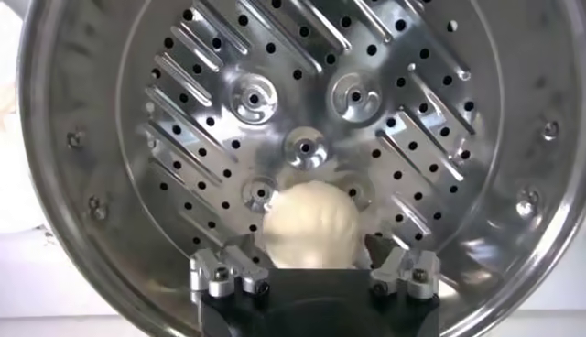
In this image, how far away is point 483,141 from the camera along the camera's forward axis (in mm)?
217

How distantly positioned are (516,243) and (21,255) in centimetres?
62.8

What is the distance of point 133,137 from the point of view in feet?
0.752

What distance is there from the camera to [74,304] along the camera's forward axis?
1.599ft

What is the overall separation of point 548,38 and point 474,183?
109 millimetres

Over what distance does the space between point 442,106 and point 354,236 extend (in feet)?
0.381

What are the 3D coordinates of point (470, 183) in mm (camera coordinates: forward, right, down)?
(228, 133, 11)

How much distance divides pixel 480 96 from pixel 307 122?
4.82 inches

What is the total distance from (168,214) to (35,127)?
118 millimetres

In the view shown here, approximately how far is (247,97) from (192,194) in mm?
94

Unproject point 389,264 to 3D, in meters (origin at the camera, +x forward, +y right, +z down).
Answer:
(0.164, 0.051, 0.052)

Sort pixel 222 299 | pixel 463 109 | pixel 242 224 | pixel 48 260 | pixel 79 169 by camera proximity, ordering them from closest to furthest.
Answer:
pixel 222 299
pixel 79 169
pixel 463 109
pixel 242 224
pixel 48 260

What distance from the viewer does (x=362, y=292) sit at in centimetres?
14.7

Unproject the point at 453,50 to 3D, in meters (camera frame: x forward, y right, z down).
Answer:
(0.199, 0.105, -0.080)

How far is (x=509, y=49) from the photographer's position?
0.184m

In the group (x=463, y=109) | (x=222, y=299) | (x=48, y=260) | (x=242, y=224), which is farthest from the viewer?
(x=48, y=260)

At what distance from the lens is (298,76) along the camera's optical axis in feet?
0.693

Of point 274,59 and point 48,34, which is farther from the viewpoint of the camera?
point 274,59

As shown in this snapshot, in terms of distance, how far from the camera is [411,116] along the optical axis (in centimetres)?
21.5

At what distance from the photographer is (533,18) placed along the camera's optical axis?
156 millimetres

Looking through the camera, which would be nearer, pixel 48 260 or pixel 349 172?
pixel 349 172

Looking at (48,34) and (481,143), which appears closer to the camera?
(48,34)

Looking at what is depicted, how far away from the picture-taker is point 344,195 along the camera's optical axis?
0.806 feet
